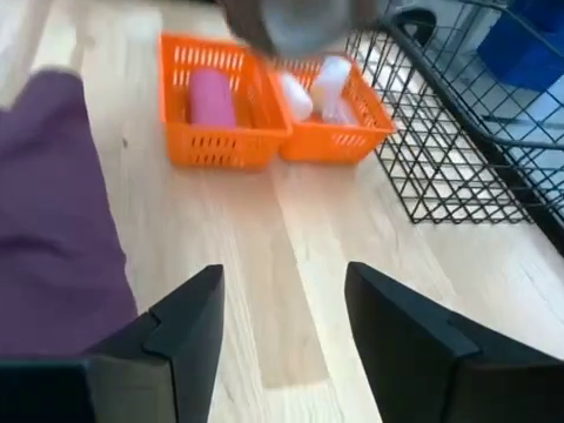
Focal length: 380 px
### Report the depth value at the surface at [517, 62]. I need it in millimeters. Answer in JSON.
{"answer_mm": 2870}

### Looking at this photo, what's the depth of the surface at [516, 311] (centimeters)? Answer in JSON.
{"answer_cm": 34.5}

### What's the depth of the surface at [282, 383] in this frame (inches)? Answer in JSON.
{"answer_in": 9.7}

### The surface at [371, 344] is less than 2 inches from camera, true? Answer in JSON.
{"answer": false}

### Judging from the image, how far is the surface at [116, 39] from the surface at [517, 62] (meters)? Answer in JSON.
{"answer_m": 3.186}

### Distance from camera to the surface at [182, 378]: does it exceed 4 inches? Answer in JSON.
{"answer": false}

